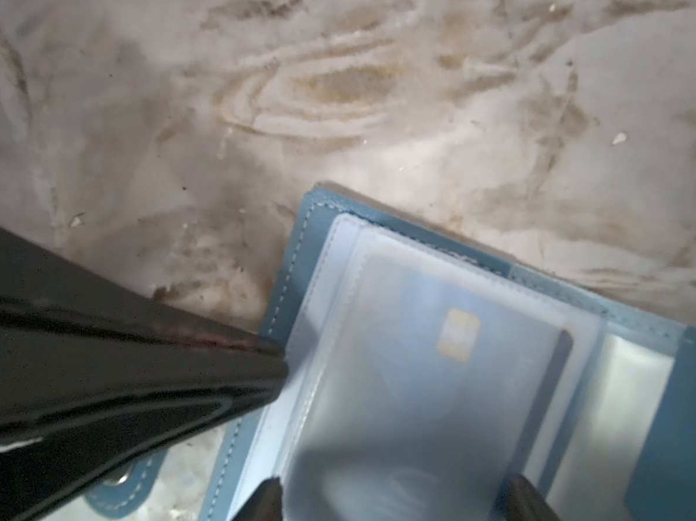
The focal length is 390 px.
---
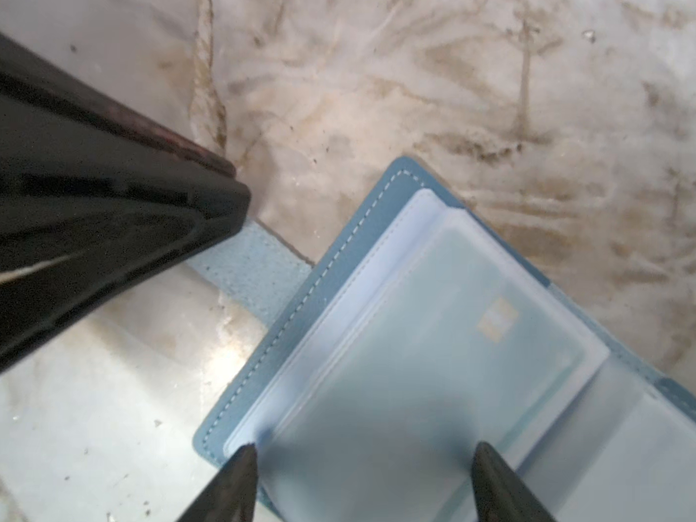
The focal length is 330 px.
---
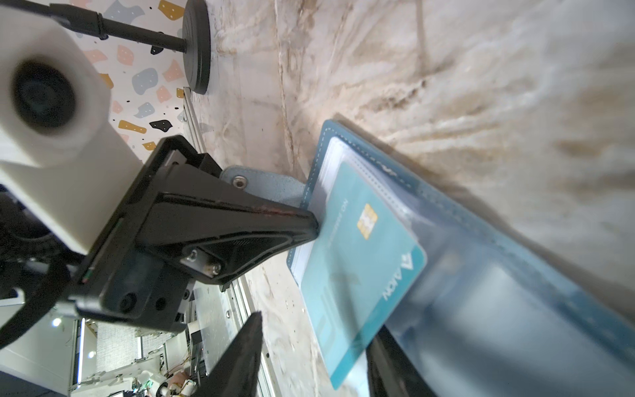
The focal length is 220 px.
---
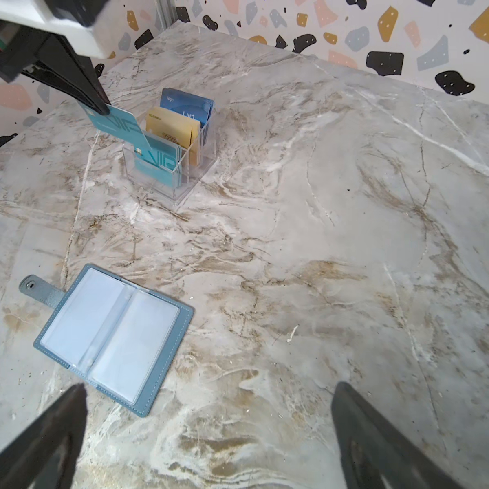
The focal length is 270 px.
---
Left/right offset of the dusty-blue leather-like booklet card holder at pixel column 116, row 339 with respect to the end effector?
9.9 centimeters to the left

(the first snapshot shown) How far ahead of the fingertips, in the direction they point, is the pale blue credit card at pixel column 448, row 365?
about 1.6 centimeters

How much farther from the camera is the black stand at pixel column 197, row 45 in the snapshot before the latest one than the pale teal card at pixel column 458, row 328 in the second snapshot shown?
19.2 centimeters

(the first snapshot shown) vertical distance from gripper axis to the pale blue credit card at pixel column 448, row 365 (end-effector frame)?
2.5 centimeters up

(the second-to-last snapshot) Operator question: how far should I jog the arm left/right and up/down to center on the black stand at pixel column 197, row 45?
15.1 centimeters to the left and 12.3 centimeters up

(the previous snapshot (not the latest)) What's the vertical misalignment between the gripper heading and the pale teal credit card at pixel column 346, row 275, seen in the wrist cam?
1.7 centimeters up

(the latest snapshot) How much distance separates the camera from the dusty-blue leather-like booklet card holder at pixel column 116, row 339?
about 28.5 centimeters

